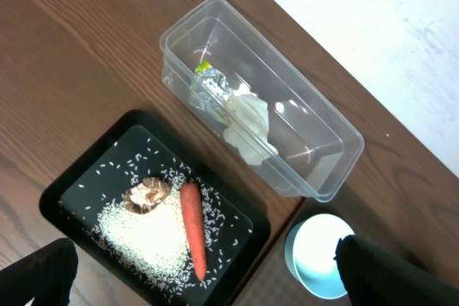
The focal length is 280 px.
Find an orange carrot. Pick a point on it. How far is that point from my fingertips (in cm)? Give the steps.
Where the fingertips would meet: at (205, 251), depth ≈ 9.5 cm
Orange carrot: at (191, 203), depth ≈ 38.8 cm
Ahead = object depth - fingertip depth = 38.8 - 9.5 = 29.3 cm
Right of the fingertips ≈ -2.2 cm
Down from the fingertips ≈ 3.7 cm
Total distance = sqrt(ahead^2 + right^2 + down^2) = sqrt(29.3^2 + (-2.2)^2 + 3.7^2) = 29.6 cm
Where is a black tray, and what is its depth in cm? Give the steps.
Pixel: (138, 133)
Edge pixels: (83, 154), (238, 282)
Size in pixels = sqrt((238 - 83)^2 + (282 - 154)^2) = 201 px
Physical size ≈ 28.6 cm
Distance from the camera = focal length * physical size / size in pixels = 280 * 28.6 / 201 = 39.8 cm
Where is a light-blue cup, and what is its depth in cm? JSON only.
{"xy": [314, 236], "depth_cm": 45.0}
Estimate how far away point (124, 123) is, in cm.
40.8
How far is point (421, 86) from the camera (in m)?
0.502
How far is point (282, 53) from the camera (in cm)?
53.6
